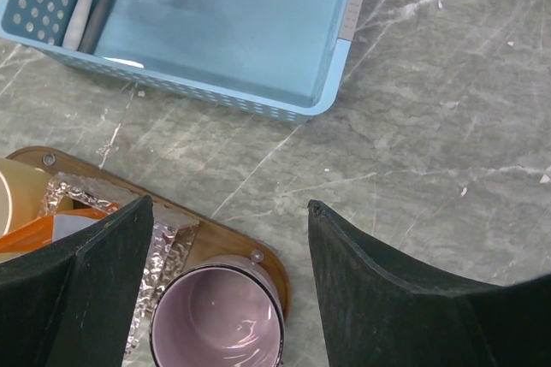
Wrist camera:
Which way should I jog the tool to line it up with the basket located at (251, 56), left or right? My answer: right.
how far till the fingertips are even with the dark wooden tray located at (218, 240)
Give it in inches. 3.0 in in the pointing direction.
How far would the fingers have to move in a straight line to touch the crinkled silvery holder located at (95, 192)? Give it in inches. Roughly 6.1 in.
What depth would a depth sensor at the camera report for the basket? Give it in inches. Roughly 14.8 in from the viewpoint.
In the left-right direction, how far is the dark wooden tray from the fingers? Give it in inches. That's 0.6 in to the left.
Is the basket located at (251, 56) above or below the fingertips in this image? The basket located at (251, 56) appears above the fingertips in the image.
